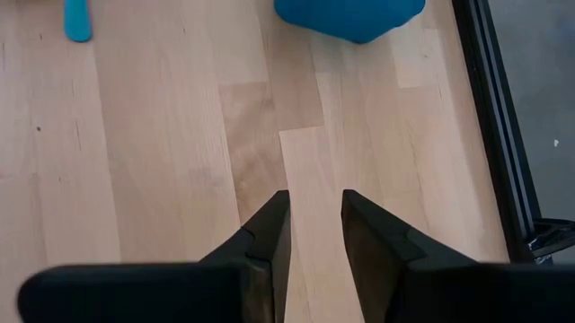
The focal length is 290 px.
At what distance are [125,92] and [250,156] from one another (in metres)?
0.11

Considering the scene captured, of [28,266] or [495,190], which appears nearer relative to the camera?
[28,266]

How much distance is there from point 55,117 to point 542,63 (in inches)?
85.09

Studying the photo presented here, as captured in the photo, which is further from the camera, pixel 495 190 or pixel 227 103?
pixel 495 190

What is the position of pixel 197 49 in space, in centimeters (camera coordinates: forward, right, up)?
(25.5, -7.8, 9.9)

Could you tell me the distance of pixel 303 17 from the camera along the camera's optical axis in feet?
0.88

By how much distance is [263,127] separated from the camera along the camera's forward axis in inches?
10.39

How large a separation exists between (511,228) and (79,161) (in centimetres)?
42.5

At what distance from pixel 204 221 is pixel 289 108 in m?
0.13

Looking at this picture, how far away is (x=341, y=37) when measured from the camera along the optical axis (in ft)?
0.96

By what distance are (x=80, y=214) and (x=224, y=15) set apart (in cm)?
20.5

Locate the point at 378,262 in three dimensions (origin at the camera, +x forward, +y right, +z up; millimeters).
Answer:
(72, 23, -25)

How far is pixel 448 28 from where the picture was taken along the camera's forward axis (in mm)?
339

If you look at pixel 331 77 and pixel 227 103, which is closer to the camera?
pixel 227 103

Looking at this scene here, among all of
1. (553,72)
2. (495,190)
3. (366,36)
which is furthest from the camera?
(553,72)

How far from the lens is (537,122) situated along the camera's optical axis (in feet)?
5.03

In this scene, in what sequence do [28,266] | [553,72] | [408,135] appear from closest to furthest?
[28,266]
[408,135]
[553,72]

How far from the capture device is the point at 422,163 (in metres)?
0.31

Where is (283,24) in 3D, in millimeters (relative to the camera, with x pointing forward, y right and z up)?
(281, -3, 133)

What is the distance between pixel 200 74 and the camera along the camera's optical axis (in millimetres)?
253

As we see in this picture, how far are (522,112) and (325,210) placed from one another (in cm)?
175.1

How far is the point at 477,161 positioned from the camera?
0.33 meters

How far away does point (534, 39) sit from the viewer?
160.4cm
